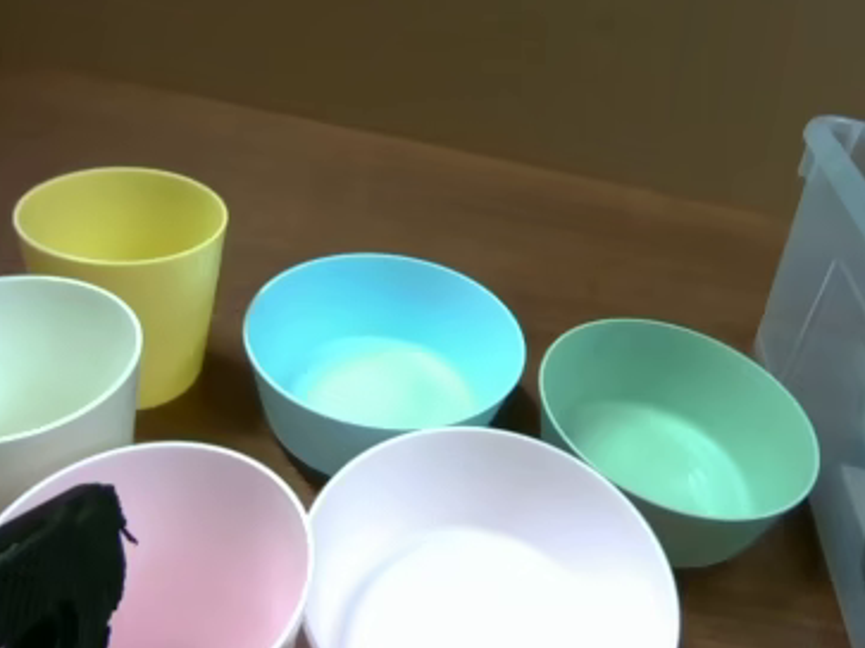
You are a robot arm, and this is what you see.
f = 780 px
Shifting the gripper to the camera's left: is that moving closer to the yellow cup? Format: JSON
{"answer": "yes"}

Moving the yellow cup away from the photo's centre by pushing: which side is the pusher on, right or left? Format: JSON
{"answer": "right"}

